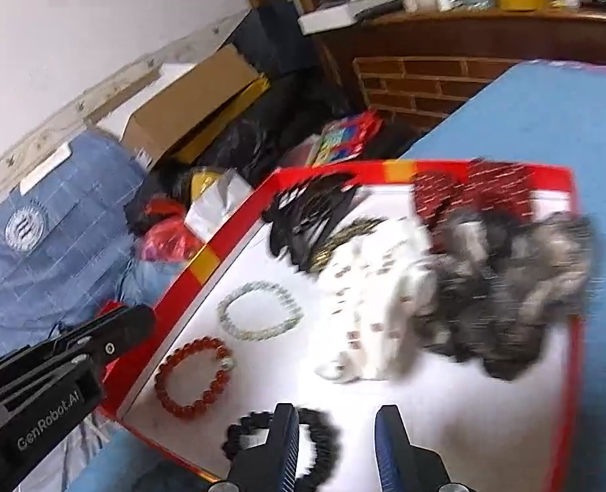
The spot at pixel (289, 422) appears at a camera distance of 11 cm.
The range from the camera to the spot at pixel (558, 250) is 14 cm.
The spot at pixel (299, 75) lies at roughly 115 cm from the camera.
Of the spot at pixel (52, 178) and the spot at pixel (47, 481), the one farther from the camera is the spot at pixel (52, 178).
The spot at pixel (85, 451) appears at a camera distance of 69 cm.
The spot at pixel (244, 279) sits 31 cm from the camera.
